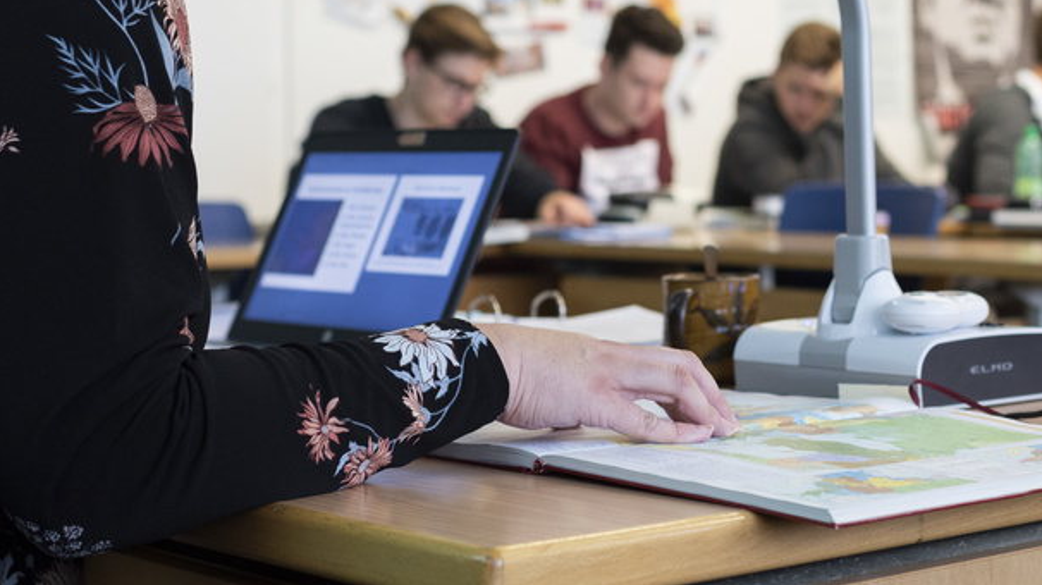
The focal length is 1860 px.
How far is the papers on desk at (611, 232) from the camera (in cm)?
365.6
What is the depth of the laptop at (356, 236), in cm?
192.4
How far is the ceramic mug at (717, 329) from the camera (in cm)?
145.6
